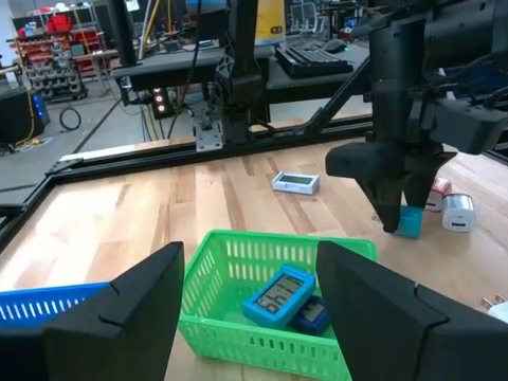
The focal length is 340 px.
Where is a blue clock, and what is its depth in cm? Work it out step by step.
Location: (274, 305)
Edges: (266, 285), (297, 311)
Size in the image = sqrt((297 - 266)^2 + (311 - 285)^2) = 40 px
Actual size ≈ 3.4 cm
Depth = focal length * actual size / size in the image = 340 * 3.4 / 40 = 28.9 cm
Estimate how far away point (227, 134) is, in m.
0.640
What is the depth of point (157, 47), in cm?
116.0
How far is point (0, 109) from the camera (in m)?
3.531
